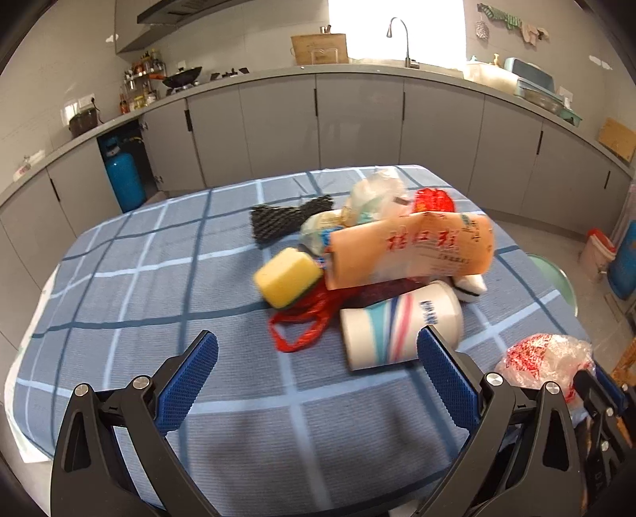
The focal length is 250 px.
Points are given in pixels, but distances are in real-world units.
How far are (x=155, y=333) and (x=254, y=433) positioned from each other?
158 millimetres

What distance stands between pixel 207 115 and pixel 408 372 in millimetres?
1552

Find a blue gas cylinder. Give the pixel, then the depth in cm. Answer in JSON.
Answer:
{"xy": [123, 179], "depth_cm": 127.9}

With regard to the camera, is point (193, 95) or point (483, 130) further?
point (193, 95)

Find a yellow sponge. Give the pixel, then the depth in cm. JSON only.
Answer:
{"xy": [284, 276], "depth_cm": 20.5}

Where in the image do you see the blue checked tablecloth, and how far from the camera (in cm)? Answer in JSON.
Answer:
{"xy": [159, 278], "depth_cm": 28.8}

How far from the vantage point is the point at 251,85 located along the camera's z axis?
102.2cm

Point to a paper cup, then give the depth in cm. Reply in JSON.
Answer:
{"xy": [398, 322], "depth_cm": 16.6}

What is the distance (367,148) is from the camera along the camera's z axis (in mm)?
1154

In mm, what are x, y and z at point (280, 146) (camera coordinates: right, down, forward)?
(-189, -633, 1244)

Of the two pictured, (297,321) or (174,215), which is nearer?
(297,321)

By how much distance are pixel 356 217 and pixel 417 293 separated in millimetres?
89

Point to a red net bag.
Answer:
(302, 322)

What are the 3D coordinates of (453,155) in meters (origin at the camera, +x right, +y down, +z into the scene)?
(0.717, -0.549, 1.040)

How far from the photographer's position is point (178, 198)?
470 millimetres

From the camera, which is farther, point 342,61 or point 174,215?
point 342,61

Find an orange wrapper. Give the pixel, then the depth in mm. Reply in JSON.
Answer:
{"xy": [413, 250], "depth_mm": 191}

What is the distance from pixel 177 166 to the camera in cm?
143.8

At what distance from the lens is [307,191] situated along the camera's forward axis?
42.8 centimetres

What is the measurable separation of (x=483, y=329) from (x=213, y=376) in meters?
0.270

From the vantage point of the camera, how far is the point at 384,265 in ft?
0.599

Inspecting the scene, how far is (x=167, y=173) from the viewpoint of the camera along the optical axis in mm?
1496

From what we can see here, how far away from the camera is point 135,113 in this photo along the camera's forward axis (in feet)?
3.659
